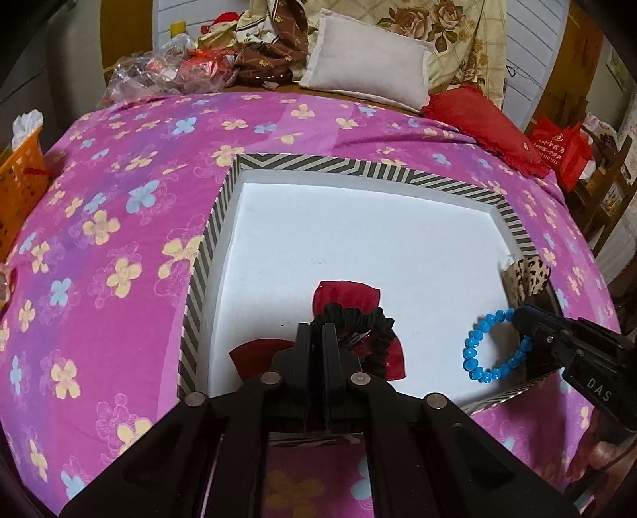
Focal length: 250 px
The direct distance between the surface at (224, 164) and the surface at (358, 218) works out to 16 cm.
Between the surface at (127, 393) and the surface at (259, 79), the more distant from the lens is the surface at (259, 79).
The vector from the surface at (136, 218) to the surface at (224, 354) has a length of 17 cm.
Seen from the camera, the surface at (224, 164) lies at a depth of 25 cm.
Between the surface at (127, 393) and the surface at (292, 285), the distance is 15 cm.
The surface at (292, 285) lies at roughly 18 cm from the camera.
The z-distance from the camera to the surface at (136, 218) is 19 cm.
